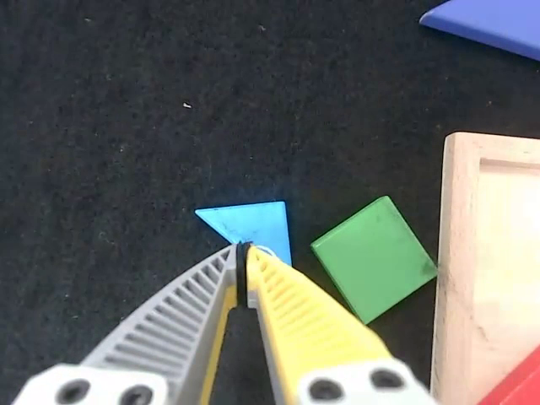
Need depth of the green square at (375, 257) from the camera. (Unit: m)

Close to 0.143 meters.

Depth estimate for pixel (482, 18), please. (Unit: m)

Pixel (482, 18) sits about 0.154 meters away.

I need the depth offset of pixel (283, 133) relative to pixel (111, 380), please. (Unit: m)

by 0.083 meters

What's the spatial distance between the green square at (375, 257) and pixel (111, 380) (m)?

Approximately 0.101 meters.

distance from camera to pixel (100, 305) (m)?

Depth: 0.145 meters.

What's the depth of pixel (338, 349) in this frame (m)?

0.082 meters.

I want the one farther from the camera, pixel (368, 380) or pixel (118, 180).

That would be pixel (118, 180).

